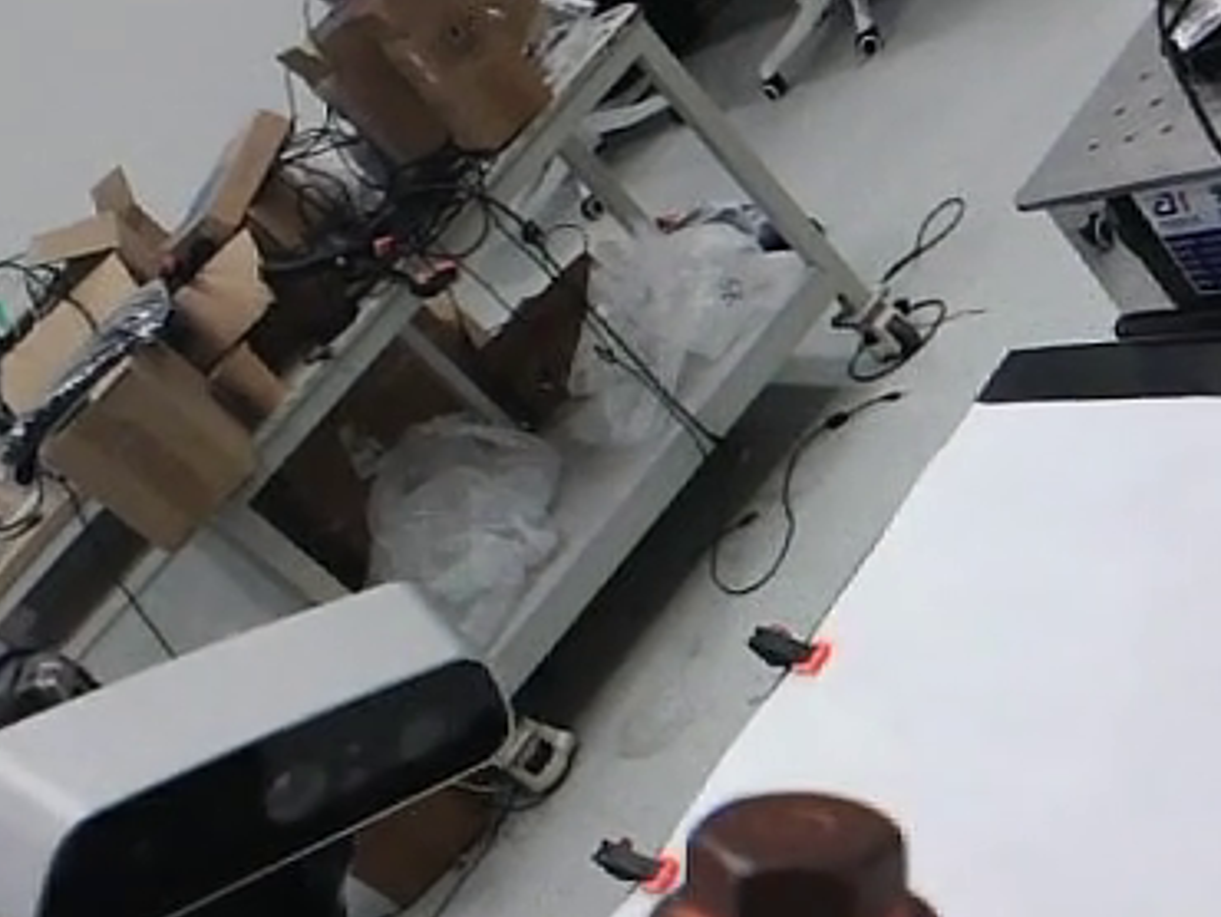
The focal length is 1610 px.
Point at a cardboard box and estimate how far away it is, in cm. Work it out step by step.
Position in the image: (153, 450)
Endpoints: (101, 503), (209, 396)
Apparent size = √((209 − 101)² + (503 − 396)²) = 152 px
True size ≈ 21.2 cm
Distance from the camera = focal length × true size ÷ apparent size = 1610 × 21.2 ÷ 152 = 224.6 cm
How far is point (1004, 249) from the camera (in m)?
2.906
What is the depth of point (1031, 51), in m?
3.472
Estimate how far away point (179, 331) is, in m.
2.459
